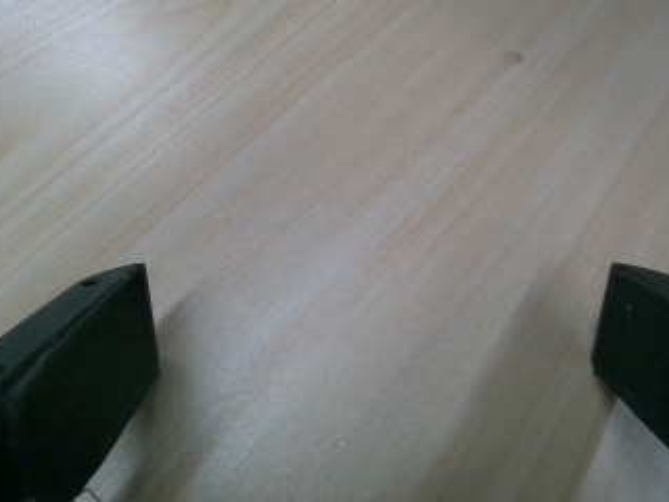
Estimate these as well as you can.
Query: please estimate depth for point (82, 226)
Give it in centimetres. Leave out the unit.
Result: 11.9
Query: please estimate depth for point (151, 55)
Give it in centimetres. Leave out the unit.
Result: 14.5
Query: please estimate depth for point (1, 84)
Give it in centimetres. Leave out the unit.
Result: 13.9
